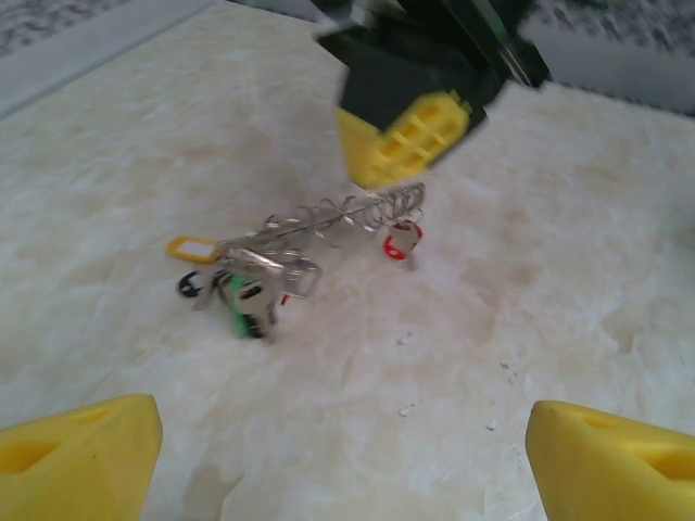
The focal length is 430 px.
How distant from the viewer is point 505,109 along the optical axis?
1.657 ft

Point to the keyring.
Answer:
[326, 223]

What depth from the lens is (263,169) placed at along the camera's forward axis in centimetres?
41.9

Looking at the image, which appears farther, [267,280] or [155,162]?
[155,162]

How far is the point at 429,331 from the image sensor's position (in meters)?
0.311

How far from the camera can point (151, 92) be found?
1.648 feet

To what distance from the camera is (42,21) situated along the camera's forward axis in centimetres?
50.0

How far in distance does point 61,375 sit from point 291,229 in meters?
0.196

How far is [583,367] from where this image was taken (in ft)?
0.971

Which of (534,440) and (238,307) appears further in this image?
(238,307)

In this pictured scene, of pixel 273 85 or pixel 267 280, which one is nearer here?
pixel 267 280

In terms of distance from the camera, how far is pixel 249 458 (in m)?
0.252

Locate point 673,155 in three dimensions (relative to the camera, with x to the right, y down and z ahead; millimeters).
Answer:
(361, -117, 457)

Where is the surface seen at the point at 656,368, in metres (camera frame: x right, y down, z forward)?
(0.223, 0.074, 0.297)

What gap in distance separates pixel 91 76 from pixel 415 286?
48.1cm

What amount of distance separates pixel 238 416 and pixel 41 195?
287 mm

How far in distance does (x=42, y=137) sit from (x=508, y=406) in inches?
19.90

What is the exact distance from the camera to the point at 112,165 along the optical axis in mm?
416
